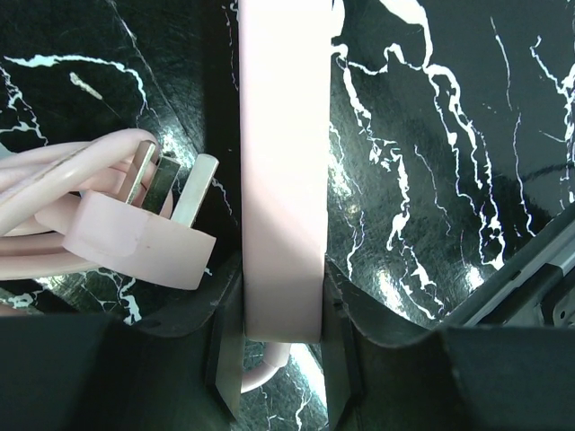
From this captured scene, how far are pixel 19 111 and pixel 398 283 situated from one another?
18.6cm

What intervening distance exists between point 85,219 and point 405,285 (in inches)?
6.55

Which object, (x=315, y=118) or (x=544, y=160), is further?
(x=544, y=160)

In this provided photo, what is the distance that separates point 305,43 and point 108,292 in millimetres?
113

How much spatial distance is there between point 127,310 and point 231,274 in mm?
52

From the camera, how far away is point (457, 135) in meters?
0.20

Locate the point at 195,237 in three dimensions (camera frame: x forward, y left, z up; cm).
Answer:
(10.2, 2.7, -0.5)

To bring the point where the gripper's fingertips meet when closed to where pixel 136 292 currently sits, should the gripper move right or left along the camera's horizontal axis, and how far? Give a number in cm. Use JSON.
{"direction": "left", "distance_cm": 5.8}

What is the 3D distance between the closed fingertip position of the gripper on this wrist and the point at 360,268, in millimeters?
53

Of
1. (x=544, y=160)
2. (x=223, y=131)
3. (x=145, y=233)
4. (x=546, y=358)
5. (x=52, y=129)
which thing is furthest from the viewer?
(x=544, y=160)

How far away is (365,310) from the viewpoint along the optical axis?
0.290ft

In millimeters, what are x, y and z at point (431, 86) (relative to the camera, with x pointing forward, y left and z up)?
(181, -74, 69)

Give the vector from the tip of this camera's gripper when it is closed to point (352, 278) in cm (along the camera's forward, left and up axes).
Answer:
(3.4, -3.5, -1.2)

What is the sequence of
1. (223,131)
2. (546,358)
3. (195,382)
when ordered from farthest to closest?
(223,131)
(195,382)
(546,358)

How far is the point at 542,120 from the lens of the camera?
0.23m

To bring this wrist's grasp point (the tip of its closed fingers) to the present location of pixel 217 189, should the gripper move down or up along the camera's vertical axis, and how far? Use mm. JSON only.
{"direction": "up", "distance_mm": 32}

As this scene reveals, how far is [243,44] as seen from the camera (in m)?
0.10

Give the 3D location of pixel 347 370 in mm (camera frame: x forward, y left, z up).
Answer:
(77, -13, -34)

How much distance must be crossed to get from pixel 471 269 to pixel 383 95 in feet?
0.42

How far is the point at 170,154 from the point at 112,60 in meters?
0.04

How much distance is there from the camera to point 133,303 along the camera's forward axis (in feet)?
0.45

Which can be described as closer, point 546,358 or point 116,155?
point 546,358

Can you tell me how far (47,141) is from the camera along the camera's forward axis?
0.12 m

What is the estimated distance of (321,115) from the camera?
11.0 centimetres

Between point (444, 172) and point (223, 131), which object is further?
point (444, 172)

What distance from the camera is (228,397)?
10.2 cm

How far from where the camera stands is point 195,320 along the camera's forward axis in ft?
0.26
